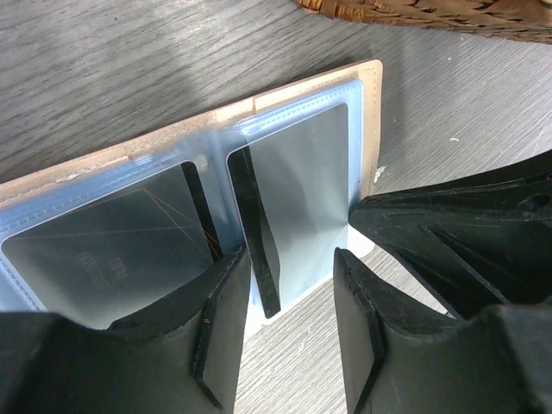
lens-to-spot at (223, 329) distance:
9 centimetres
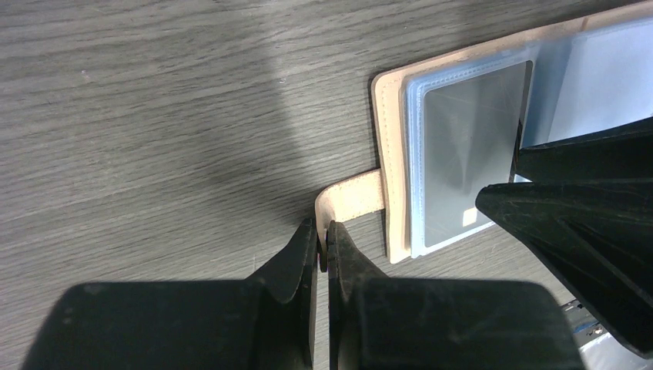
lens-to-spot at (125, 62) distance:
10 centimetres
